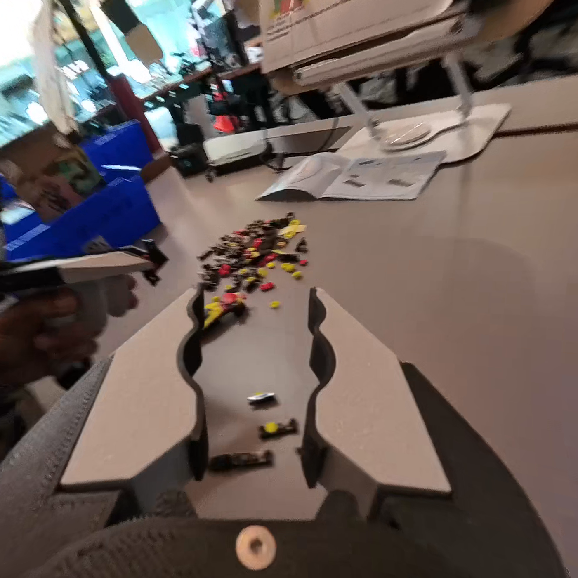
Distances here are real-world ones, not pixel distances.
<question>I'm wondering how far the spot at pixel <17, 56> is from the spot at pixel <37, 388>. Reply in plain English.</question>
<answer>Around 674.6 cm, point to point.</answer>
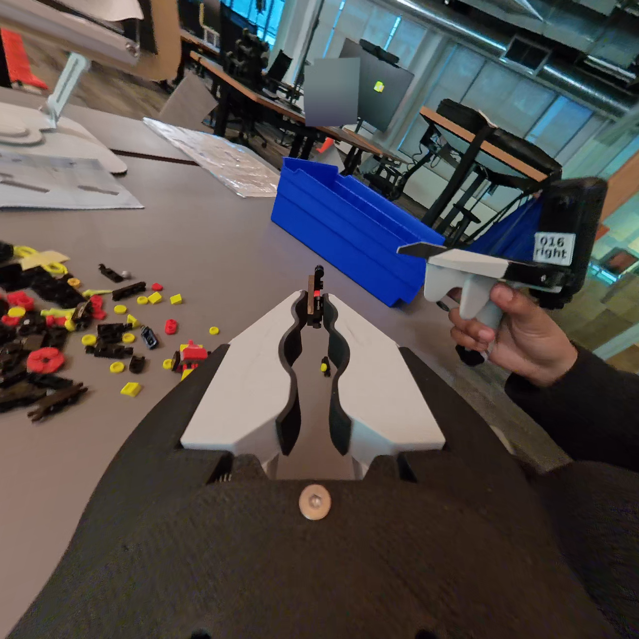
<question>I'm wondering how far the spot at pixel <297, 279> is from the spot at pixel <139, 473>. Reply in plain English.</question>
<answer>Around 33.5 cm, point to point.</answer>
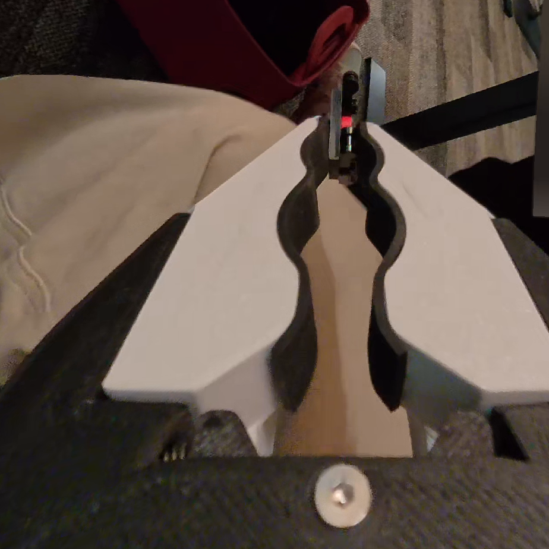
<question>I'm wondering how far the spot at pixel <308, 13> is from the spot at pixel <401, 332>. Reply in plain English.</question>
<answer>Around 84.3 cm, point to point.</answer>
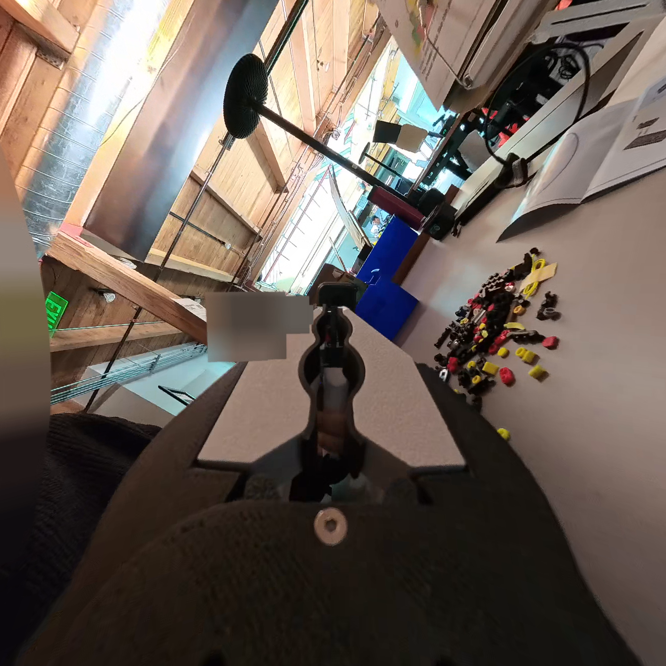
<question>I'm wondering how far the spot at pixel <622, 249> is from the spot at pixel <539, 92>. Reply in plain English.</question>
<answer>Around 251.4 cm, point to point.</answer>
